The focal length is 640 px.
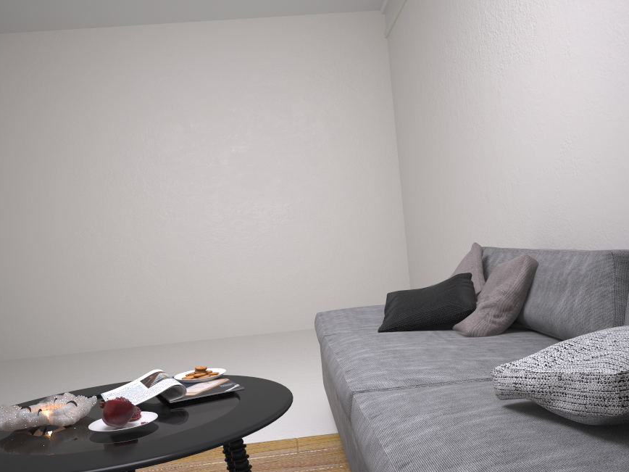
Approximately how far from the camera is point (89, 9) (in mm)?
6005

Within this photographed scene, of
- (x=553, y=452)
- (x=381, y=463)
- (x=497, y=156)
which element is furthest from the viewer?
(x=497, y=156)

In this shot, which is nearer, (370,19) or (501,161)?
(501,161)

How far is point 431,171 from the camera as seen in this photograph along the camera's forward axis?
17.4 feet

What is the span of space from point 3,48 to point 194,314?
127 inches

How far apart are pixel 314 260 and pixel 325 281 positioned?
242mm

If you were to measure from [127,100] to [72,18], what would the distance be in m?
0.90

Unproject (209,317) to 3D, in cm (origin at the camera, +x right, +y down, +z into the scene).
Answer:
(-105, 82, 649)

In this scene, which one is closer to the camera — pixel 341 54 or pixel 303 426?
pixel 303 426

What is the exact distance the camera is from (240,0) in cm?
608

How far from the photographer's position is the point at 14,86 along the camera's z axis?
6.43m

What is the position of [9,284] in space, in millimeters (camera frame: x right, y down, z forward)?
(-2999, 477, 6389)

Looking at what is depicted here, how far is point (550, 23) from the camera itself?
114 inches

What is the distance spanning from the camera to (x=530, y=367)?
1313 mm

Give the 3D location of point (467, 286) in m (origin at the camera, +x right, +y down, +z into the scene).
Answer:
(0.65, 0.22, 2.74)

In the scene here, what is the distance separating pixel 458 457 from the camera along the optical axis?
113cm

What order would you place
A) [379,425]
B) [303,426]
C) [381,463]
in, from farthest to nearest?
1. [303,426]
2. [379,425]
3. [381,463]

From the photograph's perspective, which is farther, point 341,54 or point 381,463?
point 341,54

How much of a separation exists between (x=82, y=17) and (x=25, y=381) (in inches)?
134

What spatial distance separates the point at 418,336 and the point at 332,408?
476 mm

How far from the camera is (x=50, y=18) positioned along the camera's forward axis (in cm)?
614

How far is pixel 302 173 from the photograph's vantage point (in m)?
6.57

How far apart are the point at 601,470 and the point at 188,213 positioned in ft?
19.0
